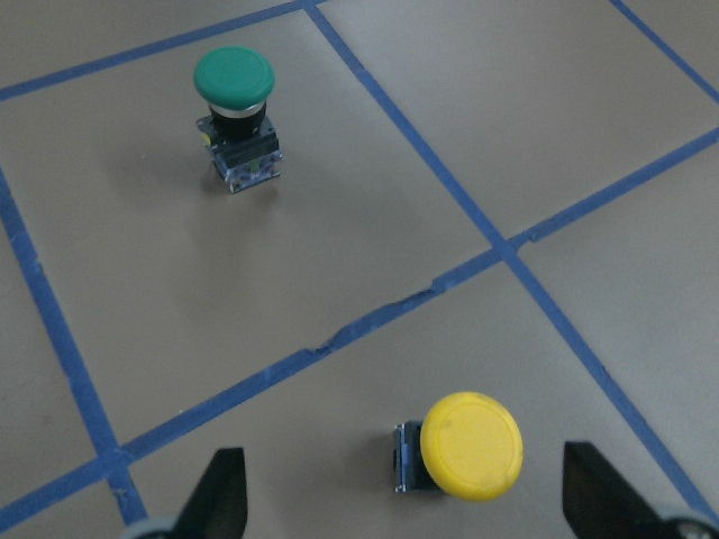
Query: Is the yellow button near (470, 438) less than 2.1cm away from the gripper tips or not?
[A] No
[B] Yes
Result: [A] No
